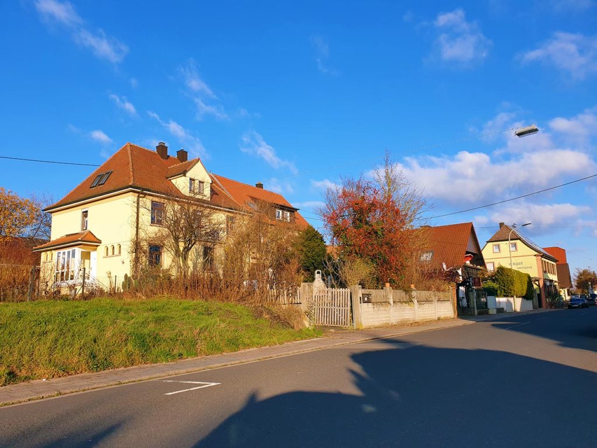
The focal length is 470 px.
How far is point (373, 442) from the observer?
4996mm

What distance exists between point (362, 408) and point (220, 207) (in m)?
26.3

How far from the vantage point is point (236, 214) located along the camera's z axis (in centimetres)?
2308

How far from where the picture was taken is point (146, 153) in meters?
35.8

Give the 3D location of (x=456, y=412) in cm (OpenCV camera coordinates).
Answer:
(211, 250, 620)

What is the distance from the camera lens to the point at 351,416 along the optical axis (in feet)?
19.8

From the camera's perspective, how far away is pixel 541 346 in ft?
44.6

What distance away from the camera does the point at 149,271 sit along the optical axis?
1973cm

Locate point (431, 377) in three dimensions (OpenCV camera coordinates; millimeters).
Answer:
(2511, 2885, 8789)

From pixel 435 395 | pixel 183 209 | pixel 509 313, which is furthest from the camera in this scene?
pixel 509 313

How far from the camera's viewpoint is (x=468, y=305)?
38094mm

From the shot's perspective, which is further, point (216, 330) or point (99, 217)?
point (99, 217)

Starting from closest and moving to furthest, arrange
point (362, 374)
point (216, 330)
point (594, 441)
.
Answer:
point (594, 441), point (362, 374), point (216, 330)

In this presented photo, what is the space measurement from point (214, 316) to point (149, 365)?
404 centimetres

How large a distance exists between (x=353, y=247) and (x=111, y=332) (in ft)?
53.7

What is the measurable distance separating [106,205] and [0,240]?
7765 millimetres

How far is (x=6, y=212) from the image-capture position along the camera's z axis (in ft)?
132

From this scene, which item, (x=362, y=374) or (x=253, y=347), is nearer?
(x=362, y=374)

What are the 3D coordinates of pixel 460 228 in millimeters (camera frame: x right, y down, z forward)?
(16558, 448, 47719)

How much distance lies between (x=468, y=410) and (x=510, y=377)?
2.98 metres

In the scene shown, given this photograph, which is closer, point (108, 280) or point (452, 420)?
point (452, 420)

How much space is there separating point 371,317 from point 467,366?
11.7 metres

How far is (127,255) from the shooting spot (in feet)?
96.0
